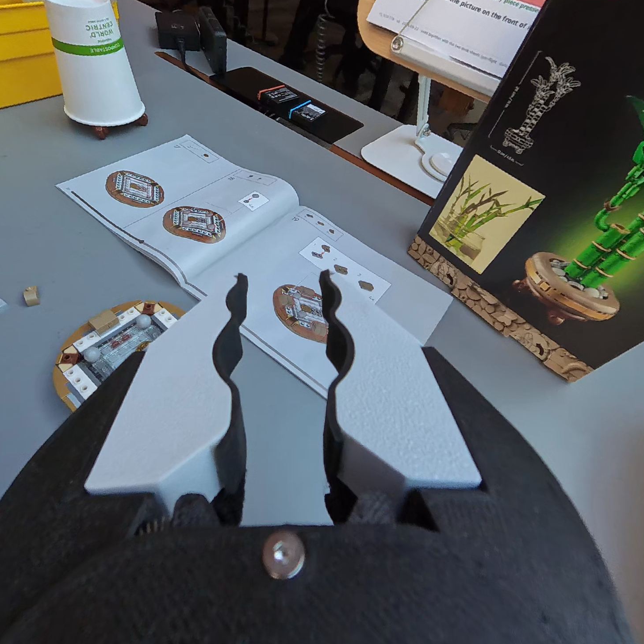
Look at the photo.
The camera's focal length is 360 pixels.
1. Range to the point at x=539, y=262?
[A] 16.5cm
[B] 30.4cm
B
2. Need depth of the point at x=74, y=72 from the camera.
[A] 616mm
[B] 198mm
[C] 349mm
C
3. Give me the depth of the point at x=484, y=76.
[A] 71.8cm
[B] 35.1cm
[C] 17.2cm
B
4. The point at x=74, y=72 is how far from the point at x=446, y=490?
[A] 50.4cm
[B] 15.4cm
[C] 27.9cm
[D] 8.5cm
A
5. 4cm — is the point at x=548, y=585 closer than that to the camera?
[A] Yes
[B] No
B
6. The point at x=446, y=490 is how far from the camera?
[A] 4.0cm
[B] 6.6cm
B
